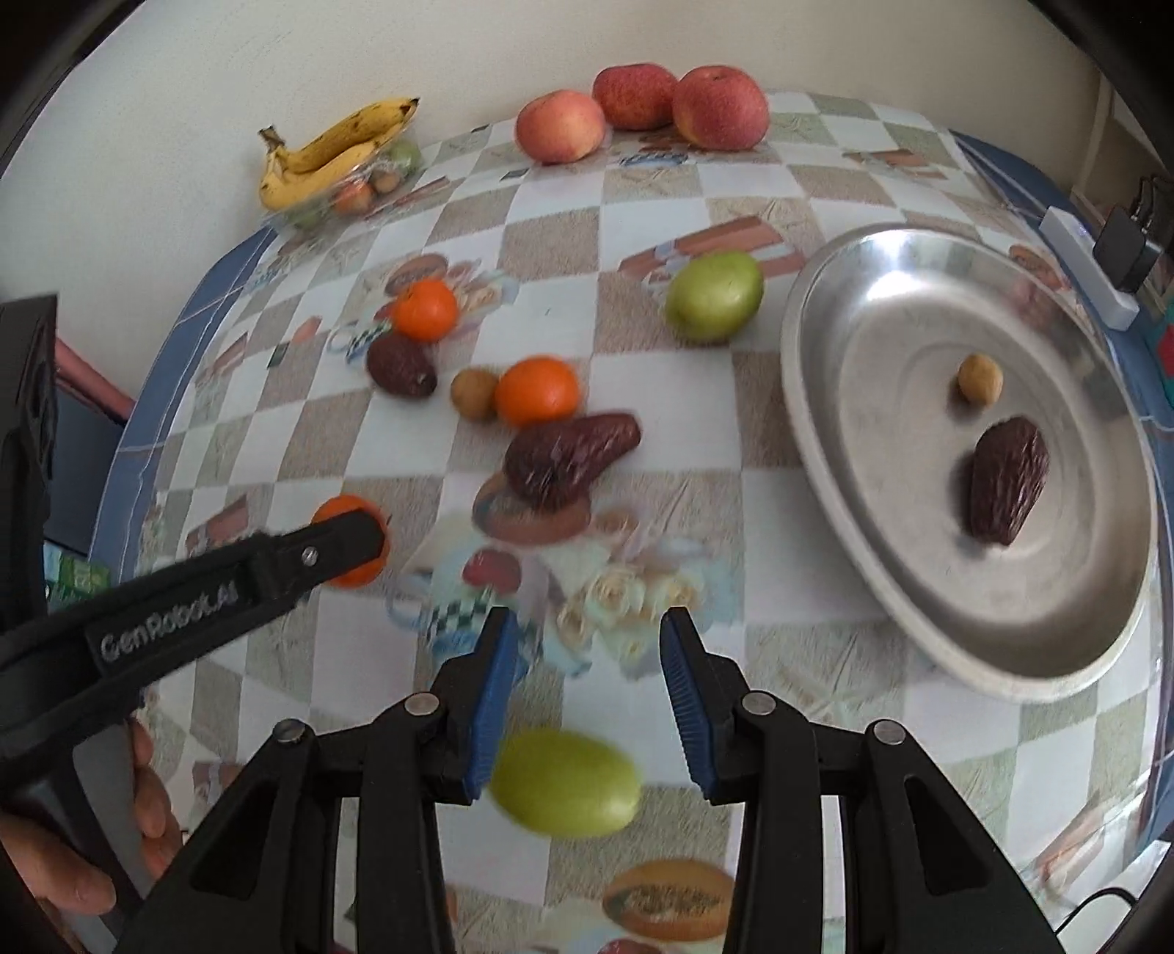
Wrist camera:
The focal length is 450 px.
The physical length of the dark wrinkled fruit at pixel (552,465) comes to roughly 55 millimeters.
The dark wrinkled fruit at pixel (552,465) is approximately 27 millimeters in width.
